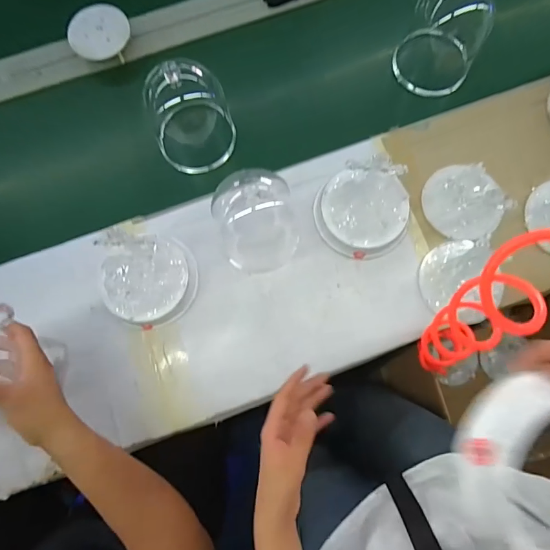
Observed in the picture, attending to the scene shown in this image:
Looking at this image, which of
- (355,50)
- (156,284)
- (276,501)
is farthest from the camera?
(355,50)

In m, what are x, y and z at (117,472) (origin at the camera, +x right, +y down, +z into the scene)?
(-0.195, 0.245, 0.488)

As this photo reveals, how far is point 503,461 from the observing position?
29.6 centimetres

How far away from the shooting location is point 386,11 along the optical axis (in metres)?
0.66

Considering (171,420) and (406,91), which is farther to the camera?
(406,91)

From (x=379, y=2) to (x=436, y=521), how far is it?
757 millimetres

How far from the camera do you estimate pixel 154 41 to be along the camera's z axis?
0.71 m

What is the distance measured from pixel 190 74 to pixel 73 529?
757 millimetres

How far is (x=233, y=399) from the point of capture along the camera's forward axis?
0.61 m

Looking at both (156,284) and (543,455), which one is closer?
(156,284)

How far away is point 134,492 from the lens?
495 millimetres

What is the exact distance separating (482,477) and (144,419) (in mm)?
471

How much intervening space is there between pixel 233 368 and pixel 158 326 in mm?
133

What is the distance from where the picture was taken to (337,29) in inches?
26.21

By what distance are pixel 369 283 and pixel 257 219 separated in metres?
0.21

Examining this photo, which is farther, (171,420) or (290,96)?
(290,96)

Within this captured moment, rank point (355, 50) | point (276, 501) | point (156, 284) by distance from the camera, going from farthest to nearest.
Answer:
point (355, 50) > point (156, 284) > point (276, 501)

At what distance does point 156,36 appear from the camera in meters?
0.71

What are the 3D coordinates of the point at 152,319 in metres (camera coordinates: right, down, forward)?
(-0.182, 0.067, 0.586)

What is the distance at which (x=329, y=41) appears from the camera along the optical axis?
0.67 meters

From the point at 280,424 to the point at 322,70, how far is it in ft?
1.95

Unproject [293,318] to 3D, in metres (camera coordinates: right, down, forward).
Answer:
(0.029, 0.070, 0.636)

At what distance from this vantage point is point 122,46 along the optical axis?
0.68 meters
